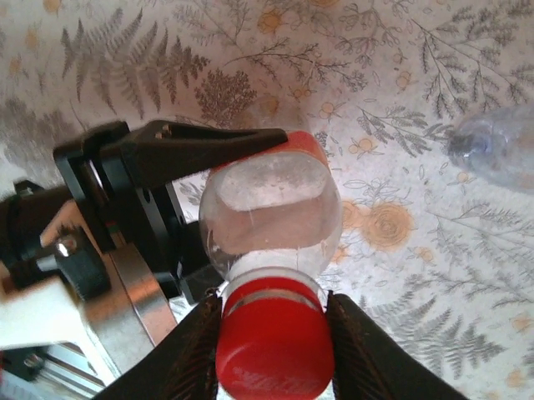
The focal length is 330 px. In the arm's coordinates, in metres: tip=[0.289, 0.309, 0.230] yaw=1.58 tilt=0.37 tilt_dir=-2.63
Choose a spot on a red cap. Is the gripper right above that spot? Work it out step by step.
Red cap: pixel (275, 346)
Where the gripper would land: (275, 311)
Gap right in the image ≈ 0.004 m
Gap up in the image ≈ 0.001 m
Image right, in the arm's axes = (cos(yaw), sin(yaw)) = (cos(1.58), sin(1.58)) = (-0.009, 1.000)
Image up, in the arm's axes = (-sin(yaw), cos(yaw)) = (-1.000, -0.009)
Move = gap right × image right + gap up × image up = 0.004 × (-0.009, 1.000) + 0.001 × (-1.000, -0.009) = (-0.001, 0.004) m
Goal = tip + move = (0.289, 0.309) + (-0.001, 0.004) = (0.288, 0.313) m
Distance to move = √((-0.001)² + 0.004²) = 0.004 m
Lined up (within 0.02 m)? 0.004 < 0.02, so yes
